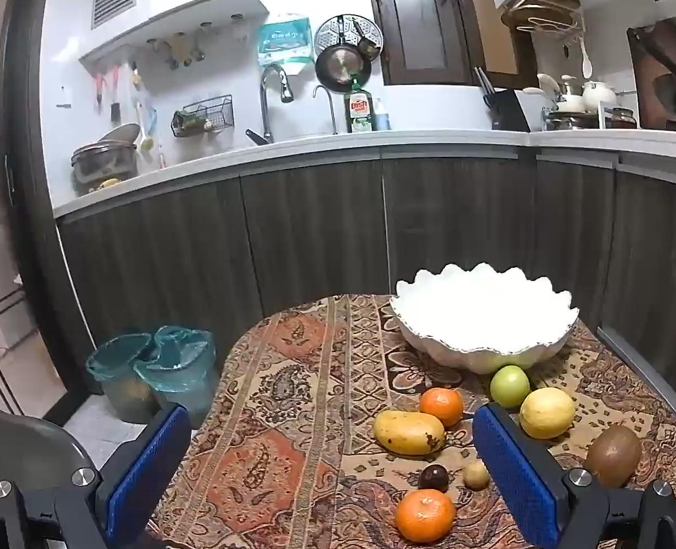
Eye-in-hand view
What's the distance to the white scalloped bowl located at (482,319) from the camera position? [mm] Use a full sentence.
From the lens, the white scalloped bowl located at (482,319) is about 531mm away.
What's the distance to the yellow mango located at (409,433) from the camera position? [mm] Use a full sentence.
From the lens, the yellow mango located at (409,433) is about 290mm away.
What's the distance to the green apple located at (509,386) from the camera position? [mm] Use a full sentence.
From the lens, the green apple located at (509,386) is about 328mm away.
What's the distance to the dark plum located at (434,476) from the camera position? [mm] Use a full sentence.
From the lens, the dark plum located at (434,476) is about 247mm away.
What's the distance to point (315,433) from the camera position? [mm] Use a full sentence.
From the lens, point (315,433) is about 338mm away.
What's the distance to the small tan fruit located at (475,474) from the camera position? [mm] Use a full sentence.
From the lens, the small tan fruit located at (475,474) is about 242mm away.
